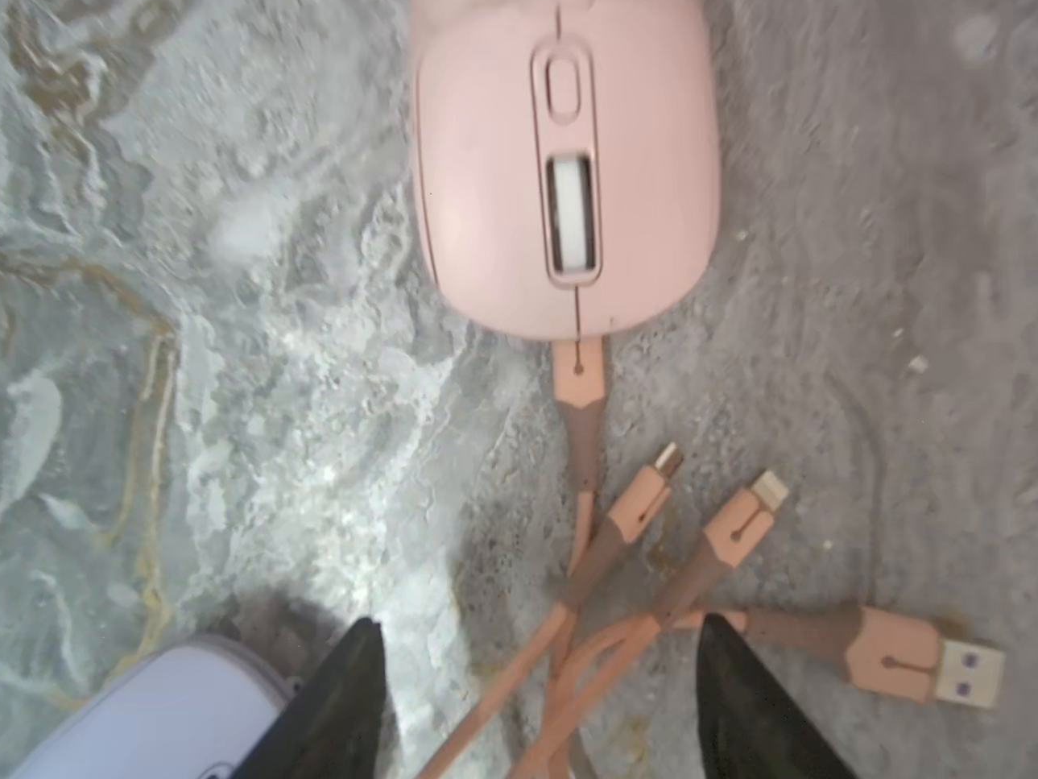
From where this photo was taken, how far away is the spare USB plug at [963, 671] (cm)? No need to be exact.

11 cm

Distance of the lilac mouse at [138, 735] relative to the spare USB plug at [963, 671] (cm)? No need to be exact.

16 cm

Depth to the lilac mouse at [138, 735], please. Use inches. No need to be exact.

4 in

